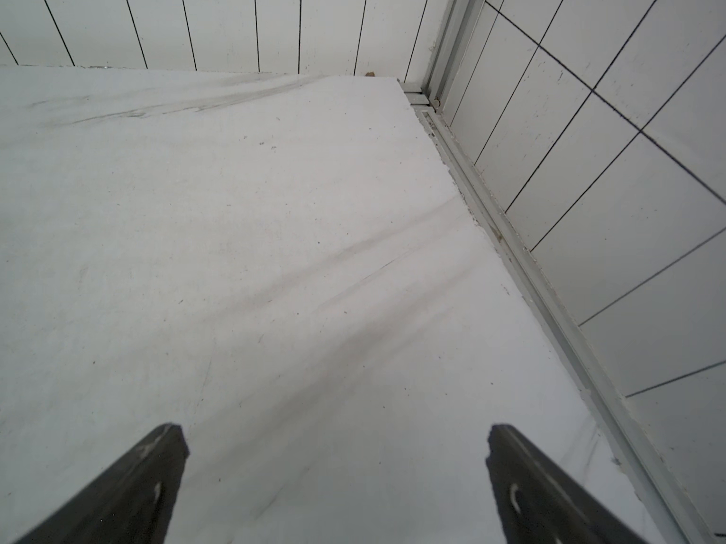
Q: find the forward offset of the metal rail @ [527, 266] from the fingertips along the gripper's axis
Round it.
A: 21 cm
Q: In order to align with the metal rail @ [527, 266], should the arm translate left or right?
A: right
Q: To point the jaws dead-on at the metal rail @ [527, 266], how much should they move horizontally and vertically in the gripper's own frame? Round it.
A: 18 cm right; 5 cm down
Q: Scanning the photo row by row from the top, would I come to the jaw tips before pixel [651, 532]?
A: yes
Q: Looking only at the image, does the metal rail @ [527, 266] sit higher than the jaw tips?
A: yes
